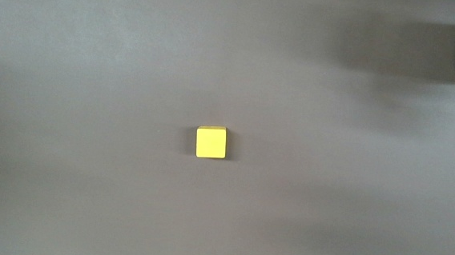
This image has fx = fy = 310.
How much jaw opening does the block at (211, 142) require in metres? 0.054 meters
